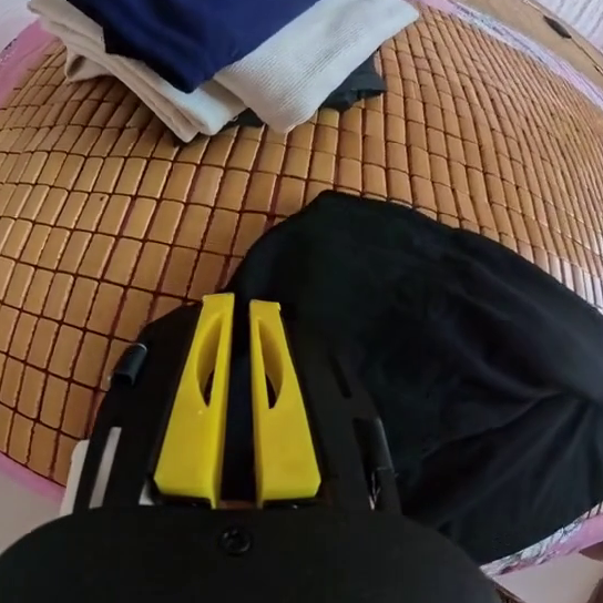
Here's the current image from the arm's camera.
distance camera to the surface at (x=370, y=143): 37.9 cm.
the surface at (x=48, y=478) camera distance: 21.2 cm.
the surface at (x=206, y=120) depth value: 26.3 cm.
